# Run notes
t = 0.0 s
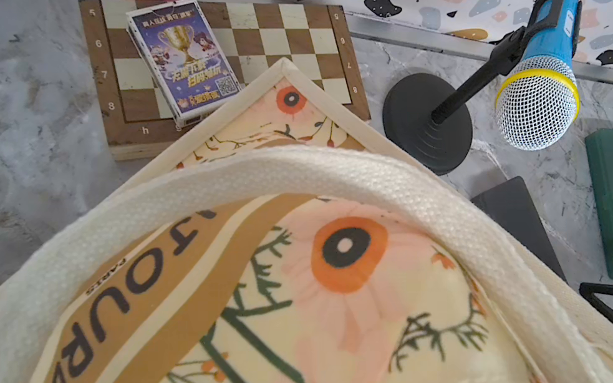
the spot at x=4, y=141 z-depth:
367 mm
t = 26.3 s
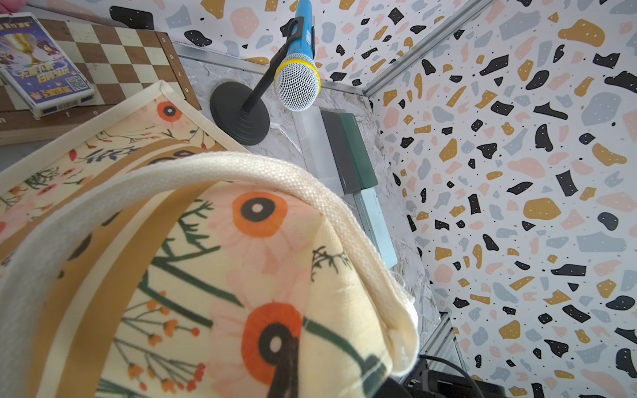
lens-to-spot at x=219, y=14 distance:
425 mm
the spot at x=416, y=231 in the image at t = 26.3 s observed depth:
842 mm
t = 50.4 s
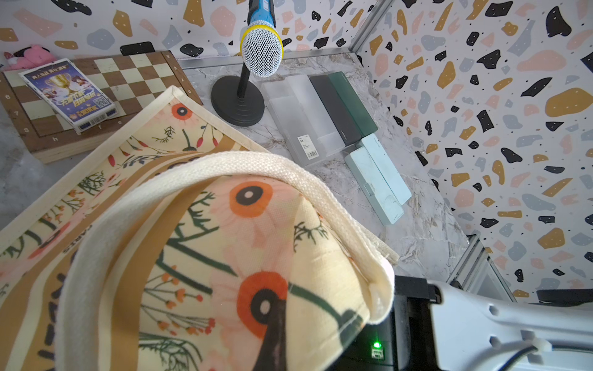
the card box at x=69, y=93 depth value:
287 mm
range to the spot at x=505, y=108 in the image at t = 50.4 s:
537 mm
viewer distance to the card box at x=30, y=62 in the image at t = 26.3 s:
243 mm
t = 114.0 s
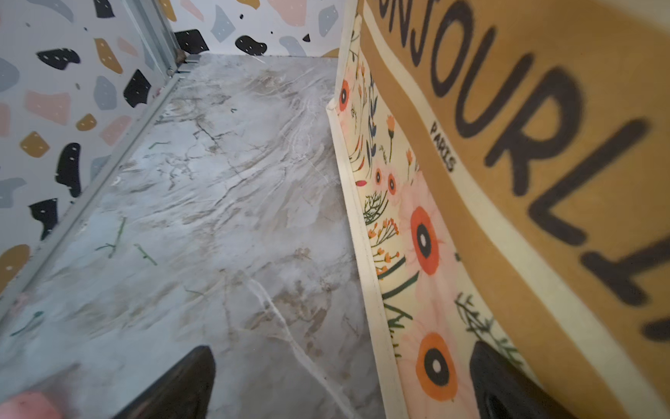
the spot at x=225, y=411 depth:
143 mm
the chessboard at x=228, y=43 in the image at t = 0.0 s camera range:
407 mm
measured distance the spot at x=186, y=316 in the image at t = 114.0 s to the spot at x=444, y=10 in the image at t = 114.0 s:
208 mm
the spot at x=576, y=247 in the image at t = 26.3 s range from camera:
618 mm
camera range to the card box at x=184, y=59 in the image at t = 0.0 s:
374 mm
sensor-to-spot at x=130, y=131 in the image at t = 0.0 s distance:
367 mm
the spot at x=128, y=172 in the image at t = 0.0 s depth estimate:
384 mm
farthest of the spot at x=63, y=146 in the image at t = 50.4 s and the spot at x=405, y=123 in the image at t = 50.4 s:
the spot at x=405, y=123 in the image at t = 50.4 s
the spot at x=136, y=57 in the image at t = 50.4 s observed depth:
361 mm
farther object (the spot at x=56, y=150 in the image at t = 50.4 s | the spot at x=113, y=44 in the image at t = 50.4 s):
the spot at x=113, y=44 in the image at t = 50.4 s
